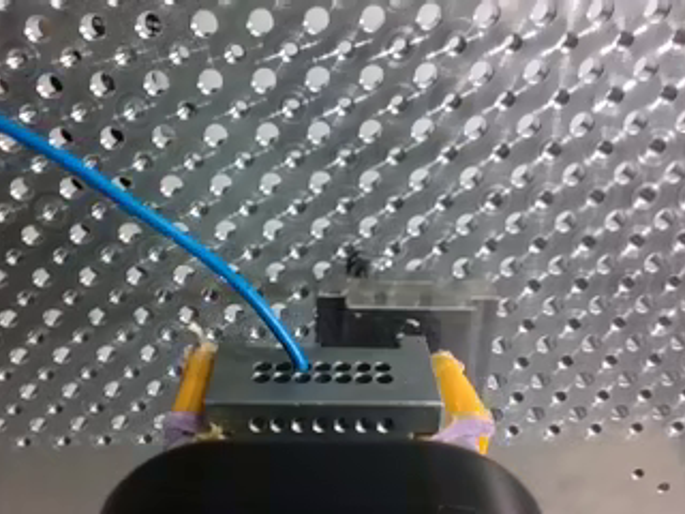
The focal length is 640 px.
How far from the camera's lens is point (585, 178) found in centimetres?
26.0

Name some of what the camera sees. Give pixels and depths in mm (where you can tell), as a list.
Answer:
- blue cable (105,185)
- holder (416,315): 144 mm
- connector (330,405): 109 mm
- perforated table (553,161): 256 mm

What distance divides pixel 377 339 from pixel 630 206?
6.55 inches

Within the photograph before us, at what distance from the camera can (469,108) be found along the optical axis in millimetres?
246

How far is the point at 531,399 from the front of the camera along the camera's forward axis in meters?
0.31

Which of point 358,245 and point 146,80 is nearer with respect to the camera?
point 146,80

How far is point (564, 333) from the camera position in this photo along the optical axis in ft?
0.95

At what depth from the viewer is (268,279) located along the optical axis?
0.28 m

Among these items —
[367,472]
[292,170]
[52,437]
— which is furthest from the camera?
[52,437]

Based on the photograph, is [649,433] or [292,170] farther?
[649,433]

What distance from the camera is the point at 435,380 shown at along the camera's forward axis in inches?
4.52

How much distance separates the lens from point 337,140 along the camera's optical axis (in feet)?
0.82

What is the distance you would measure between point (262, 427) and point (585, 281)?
0.21 meters

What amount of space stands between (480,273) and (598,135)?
0.07 m

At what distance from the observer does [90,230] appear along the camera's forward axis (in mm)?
263

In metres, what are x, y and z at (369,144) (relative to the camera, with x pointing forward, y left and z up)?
(0.251, -0.010, 0.043)

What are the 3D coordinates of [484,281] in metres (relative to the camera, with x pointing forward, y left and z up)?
(0.279, -0.061, -0.011)

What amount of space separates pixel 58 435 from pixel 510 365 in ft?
0.72
